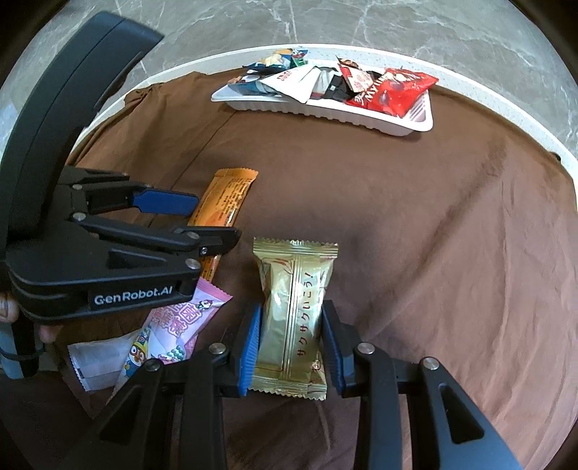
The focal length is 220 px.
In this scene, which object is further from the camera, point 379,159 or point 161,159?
point 161,159

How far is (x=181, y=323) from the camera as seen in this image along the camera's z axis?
11.5 cm

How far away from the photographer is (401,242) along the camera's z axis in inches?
5.56

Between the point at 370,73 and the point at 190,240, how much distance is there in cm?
30.2

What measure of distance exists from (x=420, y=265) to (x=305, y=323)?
8.8 cm

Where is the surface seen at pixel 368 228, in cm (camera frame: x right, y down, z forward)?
(5.6, -1.4, 15.0)

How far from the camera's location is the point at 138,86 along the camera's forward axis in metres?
0.376

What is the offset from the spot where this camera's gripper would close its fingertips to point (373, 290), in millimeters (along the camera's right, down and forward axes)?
(52, -10, 0)

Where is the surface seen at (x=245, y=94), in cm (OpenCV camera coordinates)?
(-6.1, -21.4, 25.1)

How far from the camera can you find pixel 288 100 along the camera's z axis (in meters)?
0.200

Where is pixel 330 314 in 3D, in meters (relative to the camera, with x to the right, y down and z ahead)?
(0.020, 0.032, 0.102)

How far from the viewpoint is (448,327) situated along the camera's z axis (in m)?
0.107

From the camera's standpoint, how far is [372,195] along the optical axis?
163mm

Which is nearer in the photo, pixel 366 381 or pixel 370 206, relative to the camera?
pixel 366 381

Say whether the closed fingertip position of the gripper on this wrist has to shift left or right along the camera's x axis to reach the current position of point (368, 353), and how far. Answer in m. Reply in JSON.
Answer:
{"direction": "right", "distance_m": 0.029}

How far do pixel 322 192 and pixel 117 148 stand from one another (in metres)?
0.385

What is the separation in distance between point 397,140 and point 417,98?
68mm

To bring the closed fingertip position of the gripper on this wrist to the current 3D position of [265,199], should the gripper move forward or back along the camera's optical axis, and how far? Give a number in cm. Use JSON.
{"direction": "forward", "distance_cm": 4.6}

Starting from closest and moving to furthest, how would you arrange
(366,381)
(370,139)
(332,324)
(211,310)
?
(366,381), (332,324), (211,310), (370,139)

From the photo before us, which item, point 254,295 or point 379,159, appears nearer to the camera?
point 254,295

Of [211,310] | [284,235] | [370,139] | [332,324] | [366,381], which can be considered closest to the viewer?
[366,381]

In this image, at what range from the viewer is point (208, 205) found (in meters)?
0.172

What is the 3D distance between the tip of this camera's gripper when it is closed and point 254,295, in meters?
0.027

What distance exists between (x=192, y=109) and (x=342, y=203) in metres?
0.304

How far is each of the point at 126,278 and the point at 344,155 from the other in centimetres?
19.2

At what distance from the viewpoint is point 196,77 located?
1.154 ft

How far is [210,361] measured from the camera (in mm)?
69
